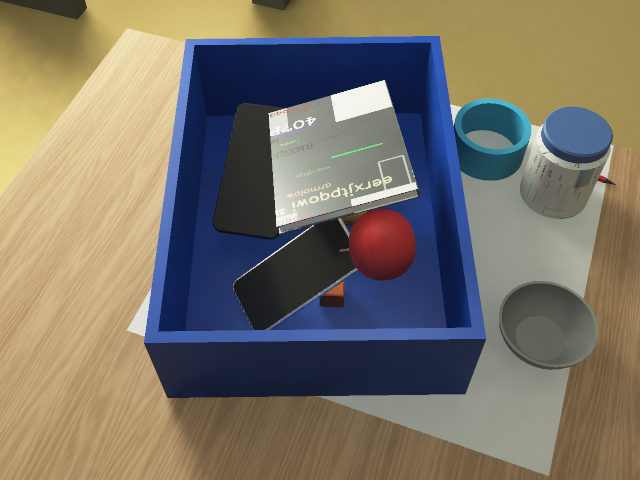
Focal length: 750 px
Query: What depth would a depth sensor at the camera report for the jar at (566, 162)? I need it in cm. A rough figure will do.
Result: 80 centimeters
Query: I want to know how far the phone at (248, 177) is from the camera. I need it in cm. A rough figure will do.
Result: 85 centimeters
Query: How much farther off is pixel (448, 290) than pixel (171, 336)? I need it in cm. A rough figure will do.
Result: 12 centimeters
Query: Guess how far pixel (379, 257) is from the lens. I need it in cm. A rough figure will do.
Result: 70 centimeters
Query: Estimate the true distance between the jar at (566, 162) and the phone at (248, 177). I need it in cm. A rough figure will do.
Result: 35 centimeters
Query: Could you estimate how far pixel (172, 215) is from the camera? I need it in cm. A rough figure will do.
Result: 74 centimeters
Query: Could you estimate how far pixel (533, 349) is from the camera? I need it in cm. A rough figure will do.
Result: 78 centimeters
Query: Give me the direct distance from pixel (172, 215) to pixel (171, 336). I need it in cm. A rough figure will do.
Result: 13 centimeters
